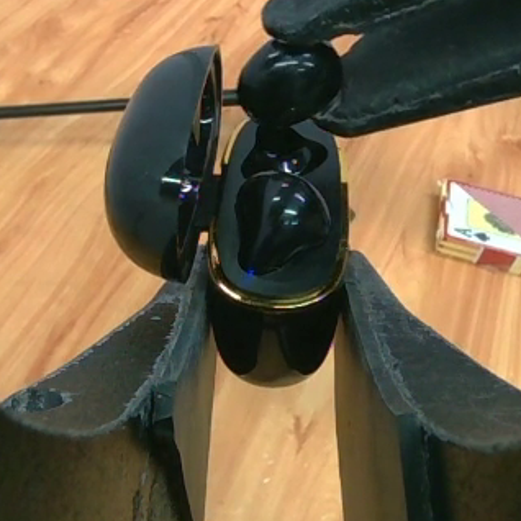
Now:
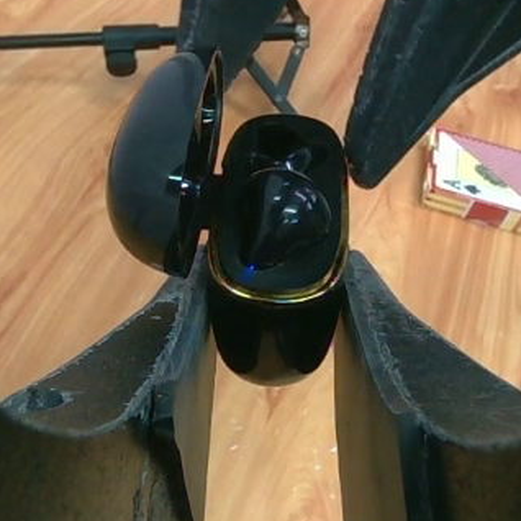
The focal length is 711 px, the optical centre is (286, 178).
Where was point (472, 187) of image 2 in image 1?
[482, 235]
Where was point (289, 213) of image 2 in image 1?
moved
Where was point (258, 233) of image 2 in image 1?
moved
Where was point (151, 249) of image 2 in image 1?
on the gripper
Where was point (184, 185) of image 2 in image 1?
moved
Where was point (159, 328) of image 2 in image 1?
on the gripper
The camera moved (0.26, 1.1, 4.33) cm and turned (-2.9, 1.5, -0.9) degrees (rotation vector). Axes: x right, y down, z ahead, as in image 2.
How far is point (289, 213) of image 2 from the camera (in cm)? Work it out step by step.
In image 1: it moved, so can't triangulate
Estimated depth ~ 11.2 cm
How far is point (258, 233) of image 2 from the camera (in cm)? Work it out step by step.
In image 1: it moved, so can't triangulate
Estimated depth ~ 11.1 cm
